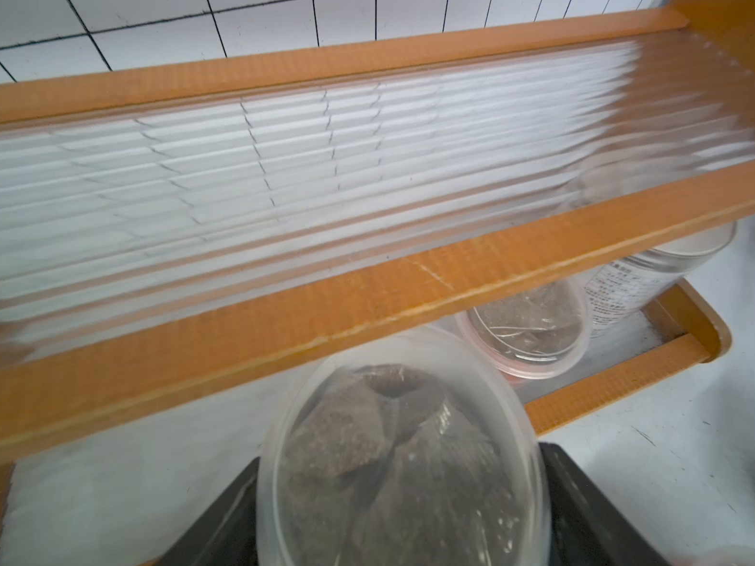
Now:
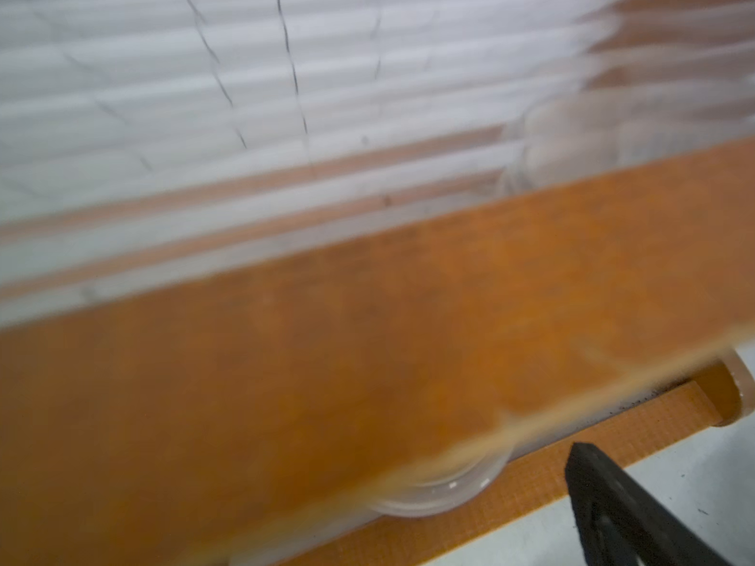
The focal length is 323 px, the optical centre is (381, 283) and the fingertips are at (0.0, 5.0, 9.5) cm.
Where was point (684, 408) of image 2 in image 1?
[684, 350]
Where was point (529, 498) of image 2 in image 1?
[590, 402]
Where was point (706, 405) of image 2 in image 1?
[698, 347]
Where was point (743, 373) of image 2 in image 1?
[720, 323]
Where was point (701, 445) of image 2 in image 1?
[701, 381]
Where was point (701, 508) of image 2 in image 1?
[704, 420]
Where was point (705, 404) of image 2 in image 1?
[698, 346]
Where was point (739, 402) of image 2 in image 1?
[719, 342]
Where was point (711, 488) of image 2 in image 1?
[710, 408]
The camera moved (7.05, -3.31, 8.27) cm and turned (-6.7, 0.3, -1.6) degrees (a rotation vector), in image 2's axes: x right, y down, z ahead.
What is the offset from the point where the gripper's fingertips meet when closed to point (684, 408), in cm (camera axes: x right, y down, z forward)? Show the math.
Same point in image 1: (684, 350)
Lens distortion: small
With the camera's turn undone = (684, 350) rotated by (6.7, -0.3, 1.6) degrees = (674, 319)
Parallax in y = 319 − 408 = -89 px
Pixels from centre = 319 − 283 = 36 px
Depth = (focal length × move down − pixels from centre × move ahead) ÷ parallax = (323 × (-3.31) − 36 × 8.27) ÷ (-89) = (-1069.13 − 297.72) ÷ (-89) = -1366.85 ÷ (-89) = 15.4 cm
Right of the camera ≈ 14.5 cm
Down from the camera ≈ 5.6 cm
From the fingertips = (right, down, depth) − fingertips = (14.5, 5.6, 15.4) − (0.0, 5.0, 9.5) = (14.5, 0.6, 5.9) cm
Between the fingers? no
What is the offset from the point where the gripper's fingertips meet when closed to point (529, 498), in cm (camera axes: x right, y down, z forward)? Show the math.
Same point in image 1: (590, 402)
Lens distortion: small
With the camera's turn undone = (590, 402) rotated by (6.7, -0.3, 1.6) degrees = (577, 366)
Parallax in y = 366 − 498 = -132 px
Pixels from centre = 366 − 283 = 83 px
Depth = (focal length × move down − pixels from centre × move ahead) ÷ parallax = (323 × (-3.31) − 83 × 8.27) ÷ (-132) = (-1069.13 − 686.41) ÷ (-132) = -1755.54 ÷ (-132) = 13.3 cm
Right of the camera ≈ 6.1 cm
Down from the camera ≈ 8.3 cm
From the fingertips = (right, down, depth) − fingertips = (6.1, 8.3, 13.3) − (0.0, 5.0, 9.5) = (6.1, 3.3, 3.8) cm
Between the fingers? no
